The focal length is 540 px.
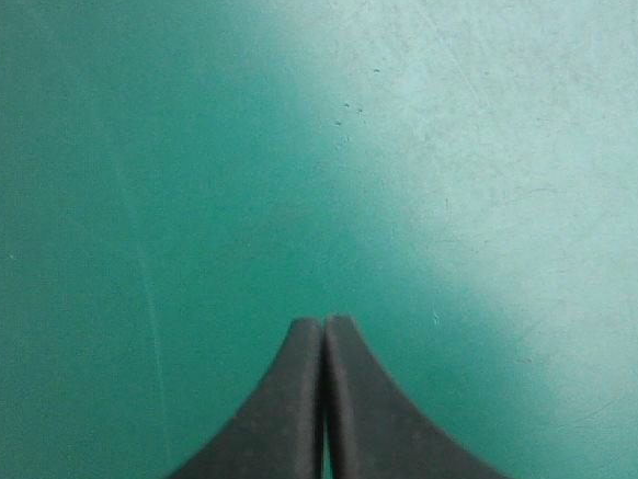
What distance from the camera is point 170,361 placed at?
1.146 ft

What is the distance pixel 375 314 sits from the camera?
1.049ft

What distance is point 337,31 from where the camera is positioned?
33.9 centimetres

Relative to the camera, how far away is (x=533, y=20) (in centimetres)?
31.0

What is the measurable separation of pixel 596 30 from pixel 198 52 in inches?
9.59

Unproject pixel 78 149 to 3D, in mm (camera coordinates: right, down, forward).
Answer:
(-168, -63, 378)

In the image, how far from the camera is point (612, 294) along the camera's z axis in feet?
0.954

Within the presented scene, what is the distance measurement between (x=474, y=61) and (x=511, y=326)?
15.3 centimetres

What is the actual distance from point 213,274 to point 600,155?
0.236 metres

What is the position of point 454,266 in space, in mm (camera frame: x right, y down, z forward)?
(77, 16, 311)

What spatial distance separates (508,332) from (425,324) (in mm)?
44

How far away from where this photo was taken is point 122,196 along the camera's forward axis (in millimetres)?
367

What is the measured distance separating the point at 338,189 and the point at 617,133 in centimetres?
15.7

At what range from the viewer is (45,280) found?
377 mm

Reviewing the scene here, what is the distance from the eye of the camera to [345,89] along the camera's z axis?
33.5 centimetres

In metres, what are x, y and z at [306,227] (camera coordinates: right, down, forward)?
(-0.008, -0.008, 0.334)

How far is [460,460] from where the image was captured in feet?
0.222

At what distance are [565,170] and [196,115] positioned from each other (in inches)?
9.02
